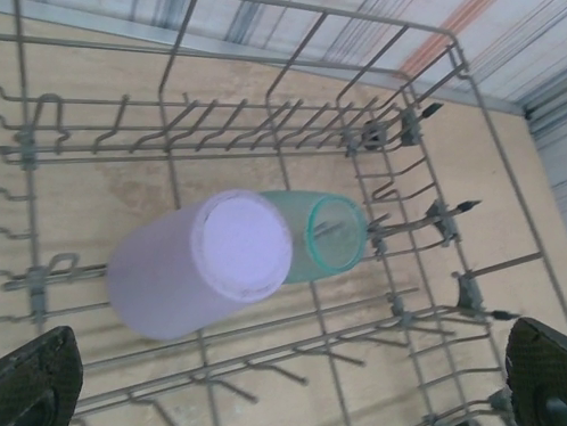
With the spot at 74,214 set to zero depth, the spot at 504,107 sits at 37.5 centimetres.
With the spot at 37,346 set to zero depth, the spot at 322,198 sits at 21.7 centimetres.
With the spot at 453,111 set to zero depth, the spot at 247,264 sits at -42.2 centimetres.
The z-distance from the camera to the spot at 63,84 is 40.6 centimetres.
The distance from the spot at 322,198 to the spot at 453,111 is 44.6 centimetres.
